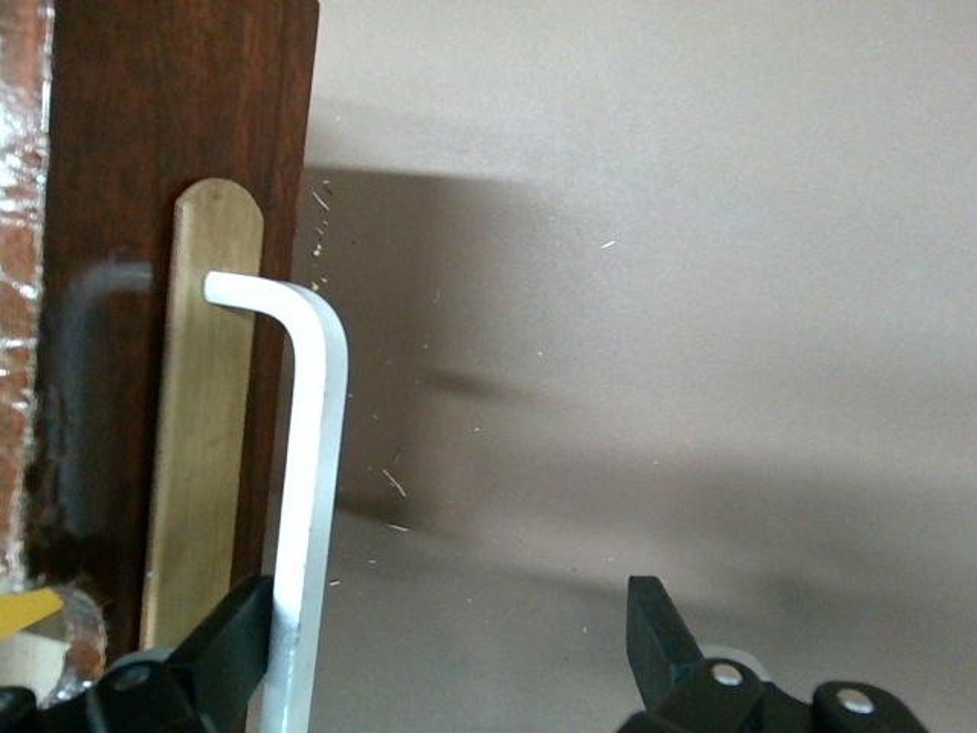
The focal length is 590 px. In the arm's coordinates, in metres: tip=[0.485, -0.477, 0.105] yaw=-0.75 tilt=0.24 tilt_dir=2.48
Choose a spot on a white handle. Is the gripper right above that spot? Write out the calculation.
White handle: pixel (299, 489)
Where the gripper would land: (530, 480)
Offset right in the image ~ -0.026 m
Offset up in the image ~ 0.039 m
Image right, in the arm's axes = (cos(yaw), sin(yaw)) = (cos(-0.75), sin(-0.75)) = (0.732, -0.682)
Image up, in the arm's axes = (-sin(yaw), cos(yaw)) = (0.682, 0.732)
Move = offset right * image right + offset up * image up = -0.026 * (0.732, -0.682) + 0.039 * (0.682, 0.732) = (0.008, 0.046) m
Target = tip + move = (0.485, -0.477) + (0.008, 0.046) = (0.493, -0.431) m
Distance to move = sqrt(0.008**2 + 0.046**2) = 0.047 m
Lined up (within 0.02 m)? 0.047 >= 0.02, so no
